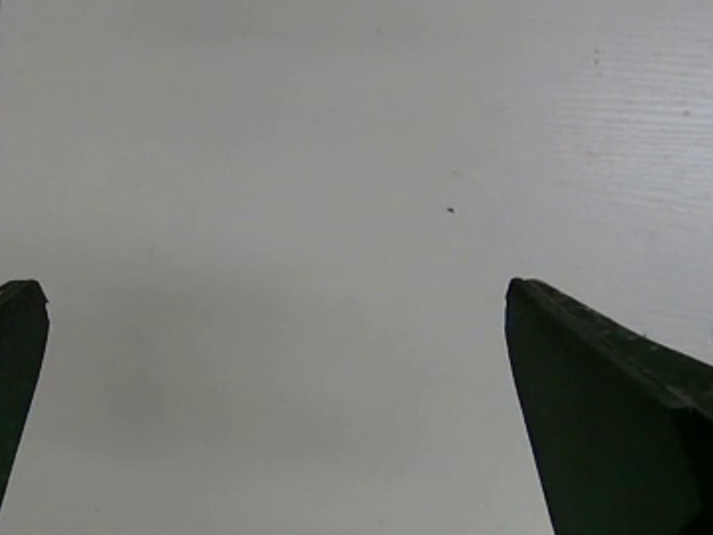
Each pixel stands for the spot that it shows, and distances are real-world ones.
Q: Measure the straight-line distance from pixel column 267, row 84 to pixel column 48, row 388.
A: 196 mm
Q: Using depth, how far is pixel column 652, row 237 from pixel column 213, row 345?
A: 211 mm
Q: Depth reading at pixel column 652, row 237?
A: 353 mm
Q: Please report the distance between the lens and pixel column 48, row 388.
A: 403 mm
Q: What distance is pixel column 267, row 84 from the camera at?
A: 374 mm
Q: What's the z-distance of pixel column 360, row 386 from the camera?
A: 377 mm
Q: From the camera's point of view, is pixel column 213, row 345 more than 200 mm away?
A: Yep
